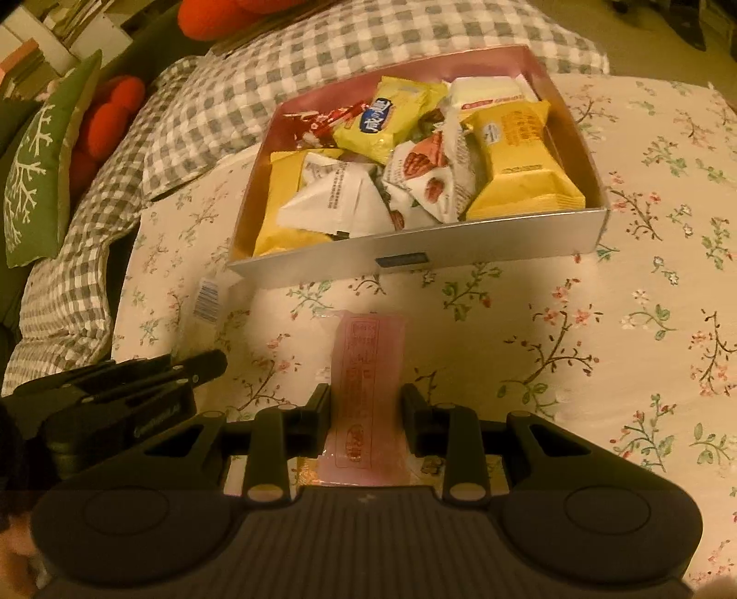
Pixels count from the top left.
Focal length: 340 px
[request] What depth does the camera see the pink packet @ (369, 368) at?
[reply] ~138 mm
[request] What depth does the camera see the floral cloth @ (645, 346) at?
[reply] ~150 mm
[request] What depth does the camera see the point at (505, 199) at?
[reply] ~181 mm
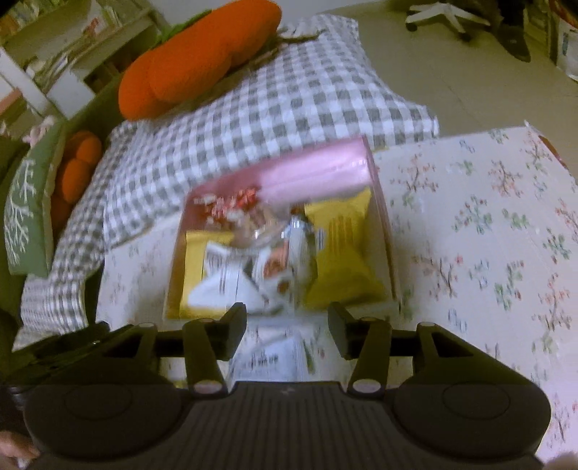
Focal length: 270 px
[request] What depth does the camera see the point at (294, 118) at?
[reply] ~320 mm
[request] What depth does the camera see the pale packet @ (271, 356) at?
[reply] ~232 mm
[request] What depth does the camera see the point at (219, 147) at?
[reply] ~355 mm
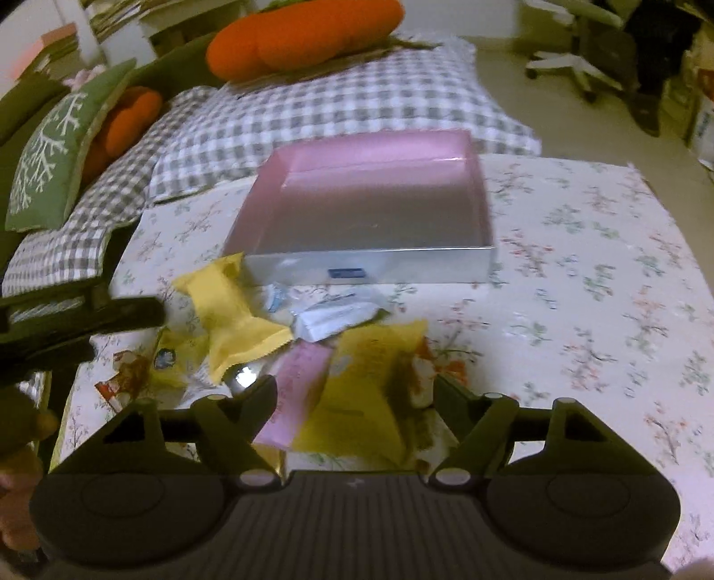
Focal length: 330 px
[request] What depth does the camera see the large yellow packet @ (362, 393) at?
[reply] ~192 mm
[request] What depth does the camera see the empty pink box @ (371, 210) at?
[reply] ~354 mm
[request] What depth does the camera see the white wrapper @ (335, 317) at?
[reply] ~250 mm
